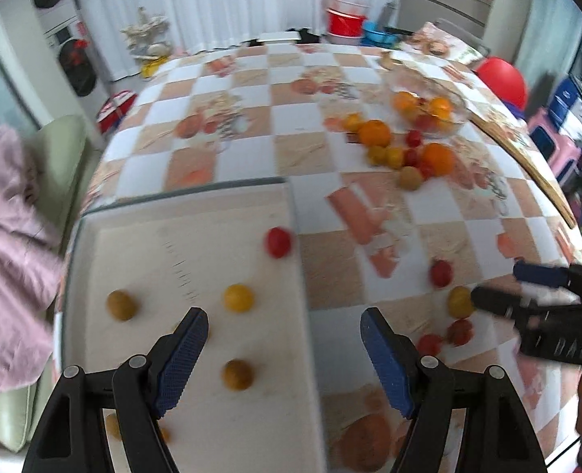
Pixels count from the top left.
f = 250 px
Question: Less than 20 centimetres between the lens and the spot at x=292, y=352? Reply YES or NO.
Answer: YES.

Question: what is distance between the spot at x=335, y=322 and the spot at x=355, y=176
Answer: It's about 143 millimetres.

